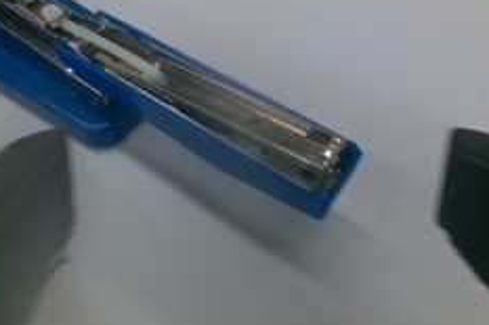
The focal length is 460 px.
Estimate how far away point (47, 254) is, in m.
0.08
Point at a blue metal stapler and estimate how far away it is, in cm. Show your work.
Pixel: (78, 66)
Edges: (84, 141), (142, 34)
Span in pixels = √((142 − 84)² + (141 − 34)²) = 122 px
True span ≈ 4.6 cm
Distance = focal length × true span ÷ span in pixels = 460 × 4.6 ÷ 122 = 17.3 cm
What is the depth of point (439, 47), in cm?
21.3
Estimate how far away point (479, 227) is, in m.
0.09
